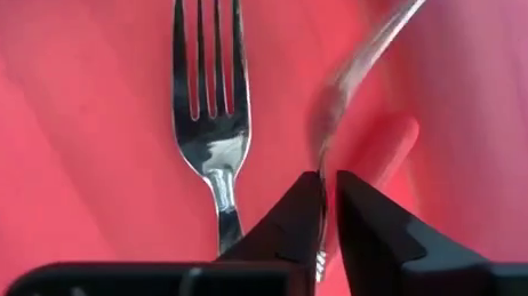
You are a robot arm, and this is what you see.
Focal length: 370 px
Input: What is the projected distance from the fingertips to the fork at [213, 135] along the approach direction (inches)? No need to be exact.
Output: About 1 inch.
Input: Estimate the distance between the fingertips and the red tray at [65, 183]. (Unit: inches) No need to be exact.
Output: About 3 inches.
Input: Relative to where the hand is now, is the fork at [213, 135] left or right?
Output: Left.
